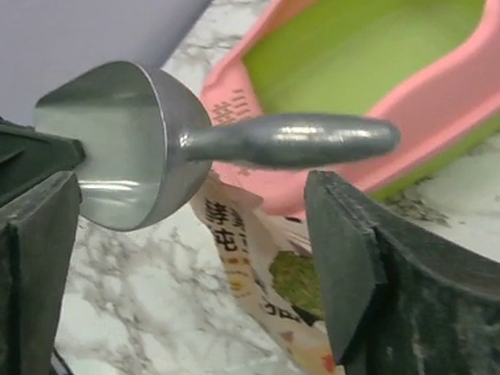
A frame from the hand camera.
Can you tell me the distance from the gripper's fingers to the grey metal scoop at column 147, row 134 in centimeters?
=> 12.5 cm
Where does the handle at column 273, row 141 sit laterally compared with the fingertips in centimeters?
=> Right by 2.7 cm
